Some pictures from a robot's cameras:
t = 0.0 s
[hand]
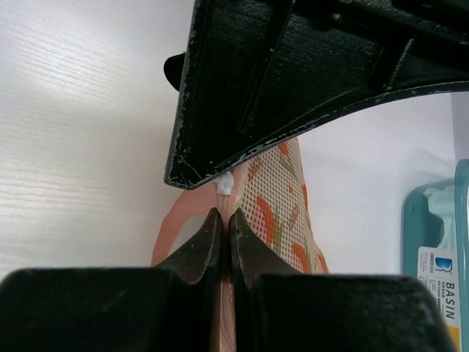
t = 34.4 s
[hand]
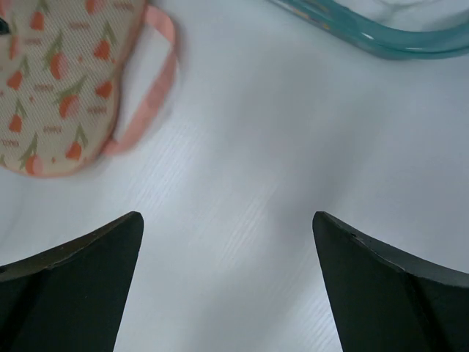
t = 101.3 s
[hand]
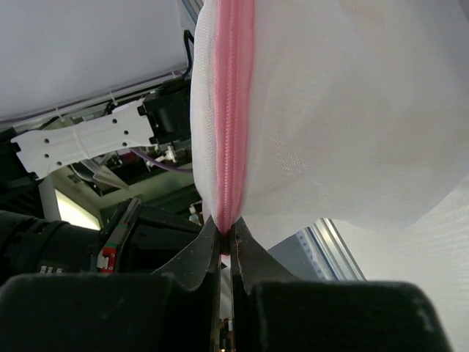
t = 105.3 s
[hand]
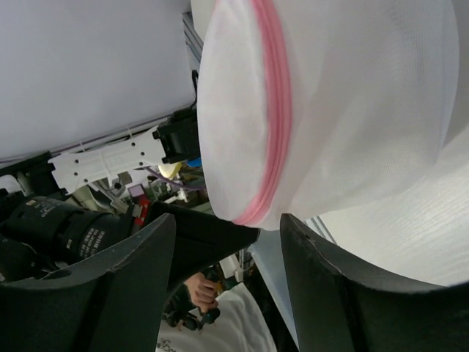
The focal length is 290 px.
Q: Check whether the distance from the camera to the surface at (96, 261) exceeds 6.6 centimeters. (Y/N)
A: Y
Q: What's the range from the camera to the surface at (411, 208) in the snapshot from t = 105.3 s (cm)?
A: 22.3 centimeters
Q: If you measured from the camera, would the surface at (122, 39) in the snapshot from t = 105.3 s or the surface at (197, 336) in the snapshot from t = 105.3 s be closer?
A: The surface at (122, 39) in the snapshot from t = 105.3 s
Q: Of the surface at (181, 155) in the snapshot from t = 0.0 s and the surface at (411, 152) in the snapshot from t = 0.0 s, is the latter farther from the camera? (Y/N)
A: Y
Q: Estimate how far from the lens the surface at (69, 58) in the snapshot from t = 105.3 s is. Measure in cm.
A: 63.8 centimeters
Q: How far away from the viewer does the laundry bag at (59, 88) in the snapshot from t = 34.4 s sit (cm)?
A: 34.8 centimeters
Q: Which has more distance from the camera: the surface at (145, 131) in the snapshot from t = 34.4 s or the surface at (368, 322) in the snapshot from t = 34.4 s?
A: The surface at (145, 131) in the snapshot from t = 34.4 s
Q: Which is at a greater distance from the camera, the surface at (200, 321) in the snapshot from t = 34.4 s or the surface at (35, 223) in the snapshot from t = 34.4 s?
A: The surface at (35, 223) in the snapshot from t = 34.4 s
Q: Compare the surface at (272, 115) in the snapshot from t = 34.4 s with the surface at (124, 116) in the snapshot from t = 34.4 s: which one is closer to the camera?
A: The surface at (272, 115) in the snapshot from t = 34.4 s
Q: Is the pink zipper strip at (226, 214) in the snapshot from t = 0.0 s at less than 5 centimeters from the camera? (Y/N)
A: N
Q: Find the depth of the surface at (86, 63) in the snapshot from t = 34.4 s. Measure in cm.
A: 34.2 centimeters
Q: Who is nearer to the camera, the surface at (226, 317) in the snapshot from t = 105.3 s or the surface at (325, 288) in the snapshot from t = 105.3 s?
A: The surface at (325, 288) in the snapshot from t = 105.3 s
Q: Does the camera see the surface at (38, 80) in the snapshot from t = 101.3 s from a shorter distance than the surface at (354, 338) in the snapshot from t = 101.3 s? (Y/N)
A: N
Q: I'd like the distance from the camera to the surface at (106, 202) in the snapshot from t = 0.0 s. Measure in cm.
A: 20.9 centimeters
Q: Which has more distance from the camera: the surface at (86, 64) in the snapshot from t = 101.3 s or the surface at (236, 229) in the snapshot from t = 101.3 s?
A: The surface at (86, 64) in the snapshot from t = 101.3 s
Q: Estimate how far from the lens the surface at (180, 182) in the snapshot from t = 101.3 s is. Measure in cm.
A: 534.5 centimeters
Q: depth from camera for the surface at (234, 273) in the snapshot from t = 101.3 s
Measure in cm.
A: 7.5 centimeters
